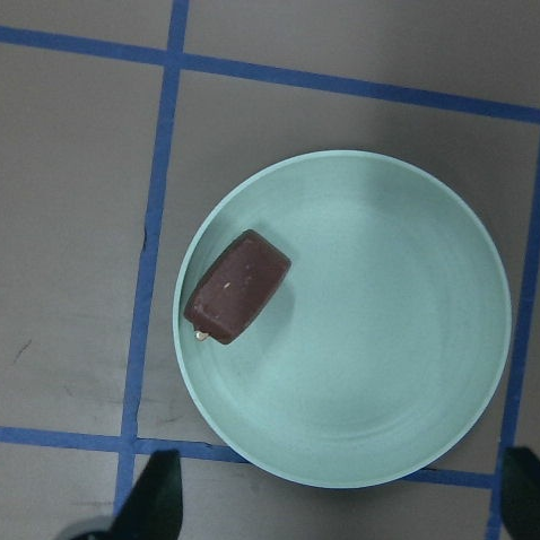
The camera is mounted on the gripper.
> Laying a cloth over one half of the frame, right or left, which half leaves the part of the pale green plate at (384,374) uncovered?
left
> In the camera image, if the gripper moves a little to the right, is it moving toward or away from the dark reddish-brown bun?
away from
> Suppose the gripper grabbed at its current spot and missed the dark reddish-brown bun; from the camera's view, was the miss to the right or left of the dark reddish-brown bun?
right
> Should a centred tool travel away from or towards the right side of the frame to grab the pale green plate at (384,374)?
towards
